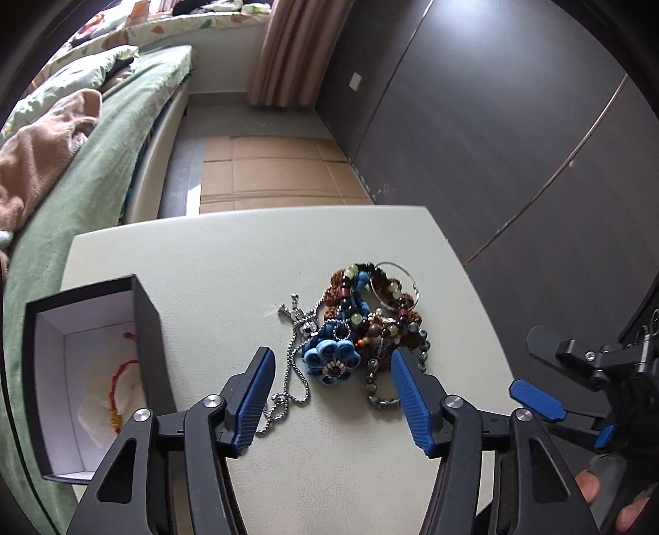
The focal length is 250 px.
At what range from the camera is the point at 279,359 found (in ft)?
0.587

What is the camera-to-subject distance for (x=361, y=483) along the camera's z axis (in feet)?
0.474

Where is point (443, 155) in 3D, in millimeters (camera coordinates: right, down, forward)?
(340, -397, 645)

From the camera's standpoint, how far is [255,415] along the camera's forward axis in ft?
0.265

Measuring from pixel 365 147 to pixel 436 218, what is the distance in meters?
0.519

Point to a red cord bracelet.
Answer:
(122, 371)

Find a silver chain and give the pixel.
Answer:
[288, 383]

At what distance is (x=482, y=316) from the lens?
258mm

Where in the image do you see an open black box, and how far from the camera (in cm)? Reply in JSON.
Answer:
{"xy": [144, 329], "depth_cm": 11.5}

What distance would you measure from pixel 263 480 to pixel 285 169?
1074mm

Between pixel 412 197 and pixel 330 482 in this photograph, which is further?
pixel 412 197

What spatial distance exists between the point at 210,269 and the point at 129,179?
354mm

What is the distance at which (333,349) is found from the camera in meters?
0.165

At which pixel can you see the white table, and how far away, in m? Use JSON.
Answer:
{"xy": [231, 264], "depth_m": 0.204}

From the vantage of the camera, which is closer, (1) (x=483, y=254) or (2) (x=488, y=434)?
(2) (x=488, y=434)

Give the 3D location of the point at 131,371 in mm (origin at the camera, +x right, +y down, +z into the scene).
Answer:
(-134, 57, 124)

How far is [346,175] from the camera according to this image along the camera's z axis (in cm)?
108.2

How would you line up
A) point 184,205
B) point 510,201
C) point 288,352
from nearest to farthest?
point 288,352 < point 510,201 < point 184,205

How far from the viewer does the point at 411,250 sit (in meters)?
0.276

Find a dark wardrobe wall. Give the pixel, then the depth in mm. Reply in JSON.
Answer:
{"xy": [474, 124], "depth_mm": 513}

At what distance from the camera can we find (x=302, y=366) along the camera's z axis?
18.2 centimetres

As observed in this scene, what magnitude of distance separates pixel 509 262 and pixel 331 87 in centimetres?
136.8
